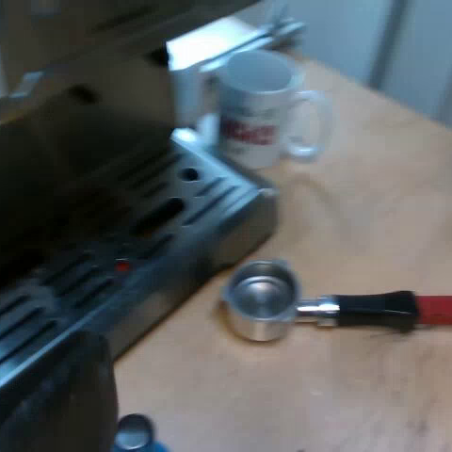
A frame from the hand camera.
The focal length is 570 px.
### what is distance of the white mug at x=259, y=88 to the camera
The distance between the lens and the white mug at x=259, y=88 is 61.0 cm.

